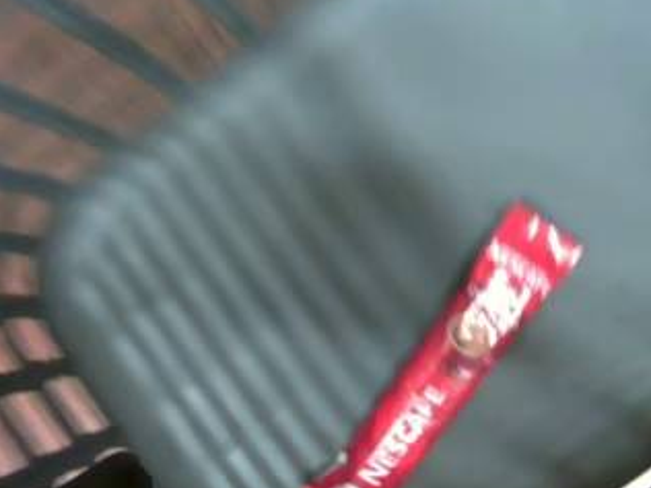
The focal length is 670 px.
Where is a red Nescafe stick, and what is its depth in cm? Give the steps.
Position in the image: (532, 252)
Endpoints: (410, 360), (465, 401)
Apparent size = sqrt((465 - 410)**2 + (401 - 360)**2) = 69 px
Physical size ~ 2.8 cm
Distance from the camera = focal length * physical size / apparent size = 670 * 2.8 / 69 = 27.2 cm
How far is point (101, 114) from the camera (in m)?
0.254
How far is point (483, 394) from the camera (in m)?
0.277
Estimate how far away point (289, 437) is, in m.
0.285
